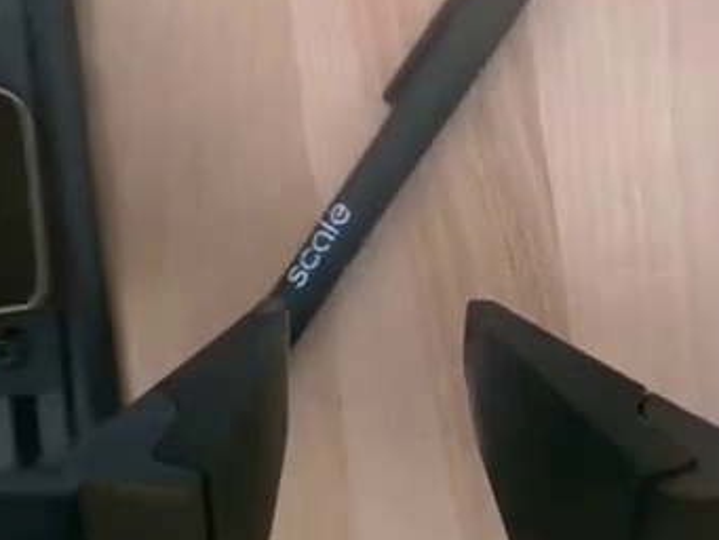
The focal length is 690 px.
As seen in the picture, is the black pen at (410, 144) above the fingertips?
Yes.
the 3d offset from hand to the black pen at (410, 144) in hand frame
Seen from the gripper's frame, the fingertips reach the black pen at (410, 144) by moving 8mm to the right, 22mm up and 34mm forward.
